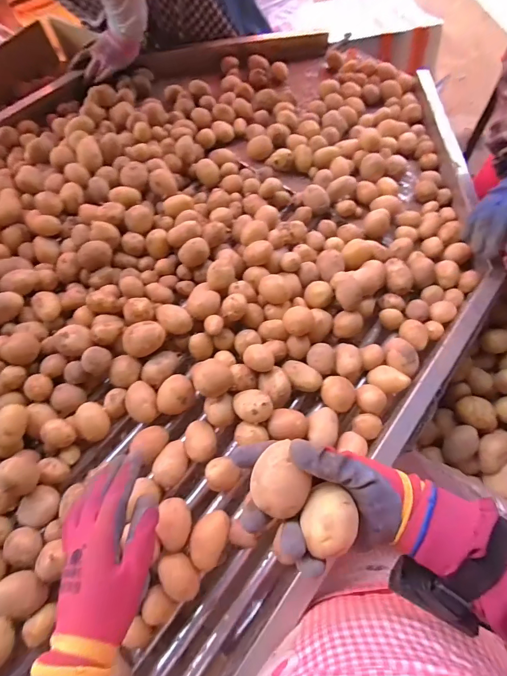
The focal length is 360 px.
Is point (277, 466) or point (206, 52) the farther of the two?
point (206, 52)

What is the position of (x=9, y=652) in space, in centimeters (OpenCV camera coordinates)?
(-27.9, 35.9, 40.7)

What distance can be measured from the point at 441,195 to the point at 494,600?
0.640m

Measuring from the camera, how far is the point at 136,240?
610mm

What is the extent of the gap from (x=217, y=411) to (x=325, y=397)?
15.4 cm

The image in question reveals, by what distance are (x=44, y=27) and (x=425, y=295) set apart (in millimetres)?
1177

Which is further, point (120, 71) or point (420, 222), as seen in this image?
point (120, 71)

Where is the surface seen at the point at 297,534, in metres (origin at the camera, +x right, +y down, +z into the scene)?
(0.036, 0.157, 0.285)

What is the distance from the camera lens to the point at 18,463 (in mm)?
443

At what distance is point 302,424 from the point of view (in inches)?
19.03

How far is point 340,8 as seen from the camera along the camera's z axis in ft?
4.457

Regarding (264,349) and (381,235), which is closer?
(264,349)

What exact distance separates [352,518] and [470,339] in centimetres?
37.4

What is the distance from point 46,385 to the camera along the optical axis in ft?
1.660

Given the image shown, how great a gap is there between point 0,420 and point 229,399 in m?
0.299

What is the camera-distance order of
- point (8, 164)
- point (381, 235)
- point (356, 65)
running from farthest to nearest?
point (356, 65), point (8, 164), point (381, 235)

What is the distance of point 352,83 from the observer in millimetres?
799

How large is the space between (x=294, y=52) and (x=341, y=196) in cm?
49.3

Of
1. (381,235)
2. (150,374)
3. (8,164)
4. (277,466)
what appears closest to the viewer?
(277,466)

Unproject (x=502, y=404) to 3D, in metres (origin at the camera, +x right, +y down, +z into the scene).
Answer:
(0.415, 0.112, 0.594)

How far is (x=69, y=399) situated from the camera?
0.519m

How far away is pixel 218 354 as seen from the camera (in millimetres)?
537

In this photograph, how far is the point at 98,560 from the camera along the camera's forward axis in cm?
29.2
